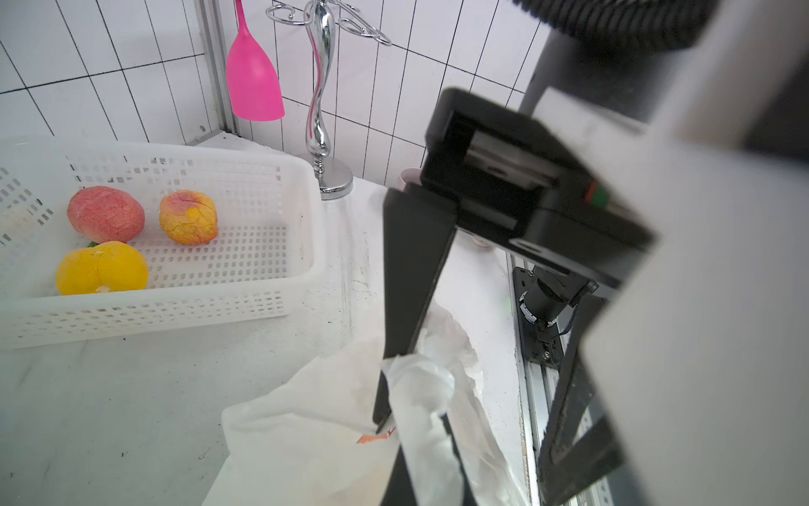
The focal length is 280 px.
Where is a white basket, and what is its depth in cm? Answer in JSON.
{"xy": [245, 302], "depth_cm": 32.1}
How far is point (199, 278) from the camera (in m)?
0.387
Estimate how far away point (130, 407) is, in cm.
27.6
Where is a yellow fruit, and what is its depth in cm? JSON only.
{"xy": [103, 268], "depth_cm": 30.4}
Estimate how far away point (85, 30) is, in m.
0.405
